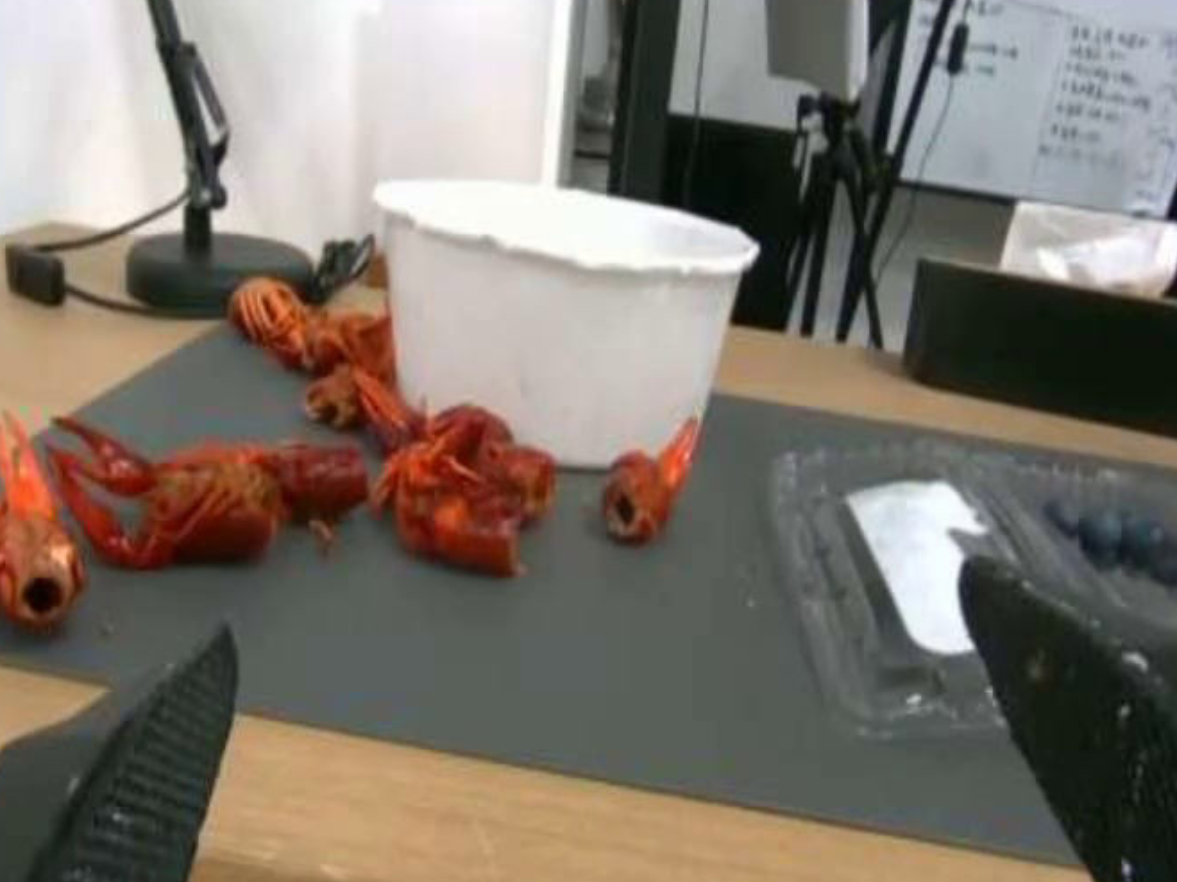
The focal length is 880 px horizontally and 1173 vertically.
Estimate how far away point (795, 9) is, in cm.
145.1
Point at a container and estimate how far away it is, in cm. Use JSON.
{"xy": [553, 308], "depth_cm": 42.8}
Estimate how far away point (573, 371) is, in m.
0.442
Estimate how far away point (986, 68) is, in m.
2.451
